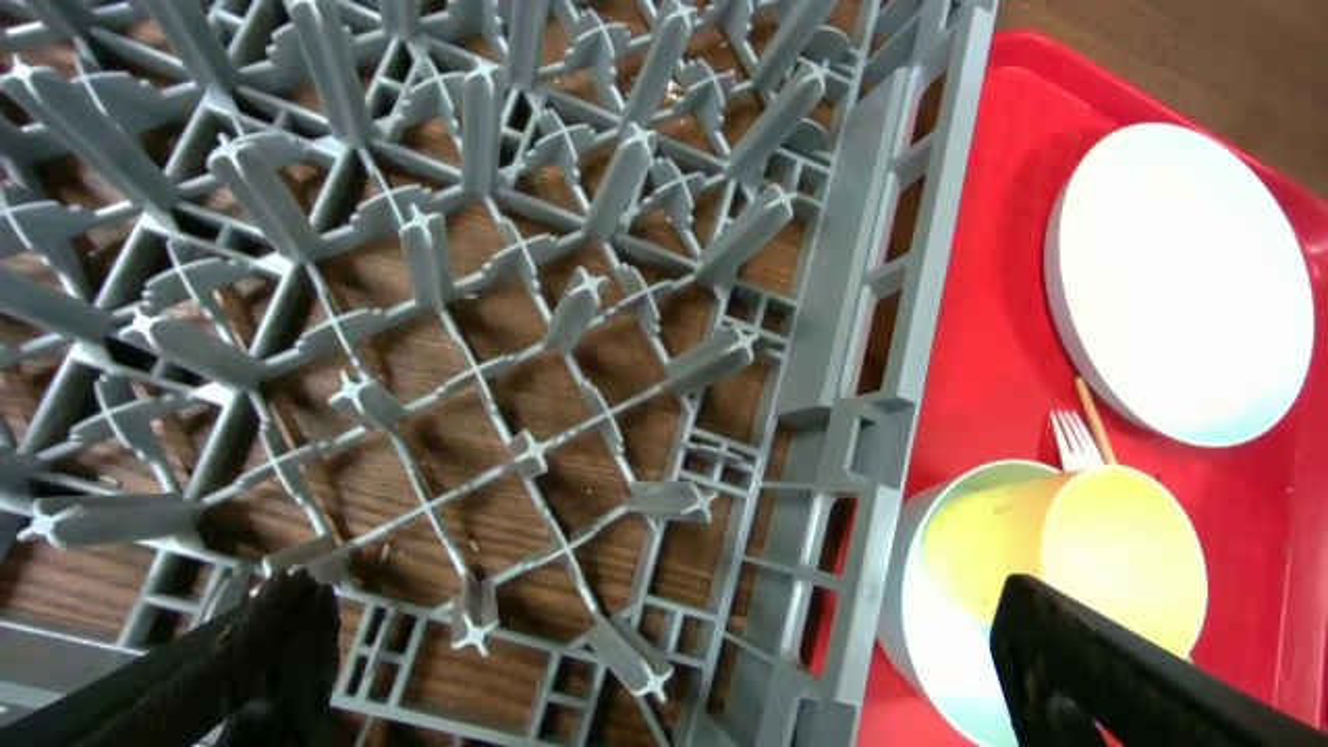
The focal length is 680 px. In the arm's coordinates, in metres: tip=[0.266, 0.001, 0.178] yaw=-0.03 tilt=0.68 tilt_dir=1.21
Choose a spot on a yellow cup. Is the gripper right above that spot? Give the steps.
Yellow cup: pixel (1121, 561)
Going straight down, the gripper lands at: (542, 539)
Offset right in the image ≈ 0.204 m
Offset up in the image ≈ -0.005 m
Image right, in the arm's axes = (cos(yaw), sin(yaw)) = (cos(-0.03), sin(-0.03)) = (1.000, -0.030)
Image up, in the arm's axes = (-sin(yaw), cos(yaw)) = (0.030, 1.000)
Move = offset right × image right + offset up × image up = 0.204 × (1.000, -0.030) + (-0.005) × (0.030, 1.000) = (0.204, -0.011) m
Target = tip + move = (0.266, 0.001) + (0.204, -0.011) = (0.470, -0.010) m
Length of the move = √(0.204² + (-0.011)²) = 0.204 m
Lined up (within 0.02 m)? 0.204 ≥ 0.02, so no
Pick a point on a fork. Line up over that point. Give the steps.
Fork: pixel (1073, 440)
Going straight down, the gripper lands at: (542, 539)
Offset right in the image ≈ 0.270 m
Offset up in the image ≈ 0.049 m
Image right, in the arm's axes = (cos(yaw), sin(yaw)) = (cos(-0.03), sin(-0.03)) = (1.000, -0.030)
Image up, in the arm's axes = (-sin(yaw), cos(yaw)) = (0.030, 1.000)
Move = offset right × image right + offset up × image up = 0.270 × (1.000, -0.030) + 0.049 × (0.030, 1.000) = (0.271, 0.041) m
Target = tip + move = (0.266, 0.001) + (0.271, 0.041) = (0.537, 0.042) m
Length of the move = √(0.271² + 0.041²) = 0.274 m
Lined up already (within 0.02 m)? 0.274 ≥ 0.02, so no
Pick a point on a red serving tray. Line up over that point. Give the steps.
Red serving tray: pixel (997, 270)
Going straight down, the gripper lands at: (542, 539)
Offset right in the image ≈ 0.234 m
Offset up in the image ≈ 0.139 m
Image right, in the arm's axes = (cos(yaw), sin(yaw)) = (cos(-0.03), sin(-0.03)) = (1.000, -0.030)
Image up, in the arm's axes = (-sin(yaw), cos(yaw)) = (0.030, 1.000)
Move = offset right × image right + offset up × image up = 0.234 × (1.000, -0.030) + 0.139 × (0.030, 1.000) = (0.238, 0.132) m
Target = tip + move = (0.266, 0.001) + (0.238, 0.132) = (0.504, 0.133) m
Length of the move = √(0.238² + 0.132²) = 0.272 m
Lined up already (within 0.02 m)? 0.272 ≥ 0.02, so no
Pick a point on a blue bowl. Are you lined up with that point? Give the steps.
Blue bowl: pixel (951, 611)
Going straight down, the gripper lands at: (542, 539)
Offset right in the image ≈ 0.169 m
Offset up in the image ≈ -0.029 m
Image right, in the arm's axes = (cos(yaw), sin(yaw)) = (cos(-0.03), sin(-0.03)) = (1.000, -0.030)
Image up, in the arm's axes = (-sin(yaw), cos(yaw)) = (0.030, 1.000)
Move = offset right × image right + offset up × image up = 0.169 × (1.000, -0.030) + (-0.029) × (0.030, 1.000) = (0.168, -0.034) m
Target = tip + move = (0.266, 0.001) + (0.168, -0.034) = (0.434, -0.033) m
Length of the move = √(0.168² + (-0.034)²) = 0.171 m
Lined up (within 0.02 m)? 0.171 ≥ 0.02, so no
